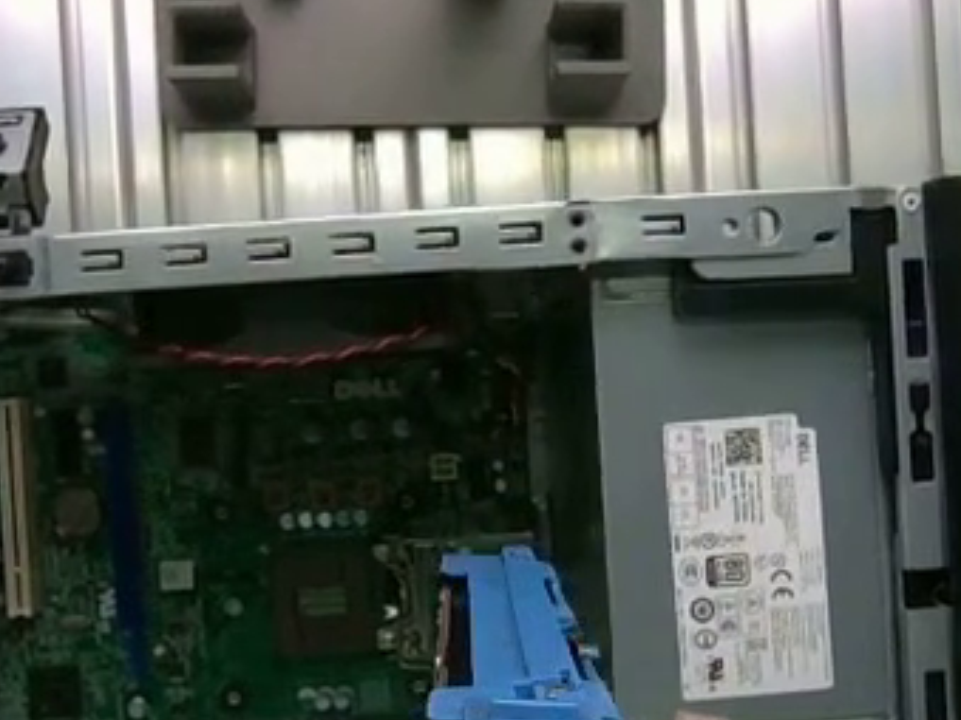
If this photo were flipped vertically, which side would the motherboard at (191, 540) be on, right or left?
a. right
b. left
b.
Sharing only one half of the picture, right or left, which half would mostly leave out the motherboard at (191, 540)?
a. right
b. left
a.
